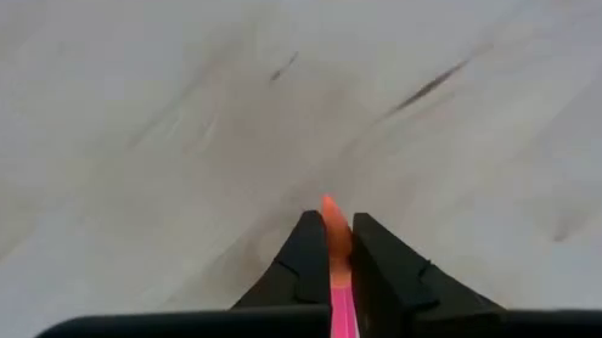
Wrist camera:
distance from camera to point (212, 257)	5.5 in
deeper object, point (487, 97) vs point (89, 72)	Point (487, 97)
real distance point (107, 17) to point (228, 266)	3.5 in
range to point (228, 266)	5.6 in
measured depth of point (553, 269)	6.6 in
3D distance between point (487, 97) and point (553, 269)	3.3 in
measured distance point (315, 144) to point (89, 72)	2.9 in
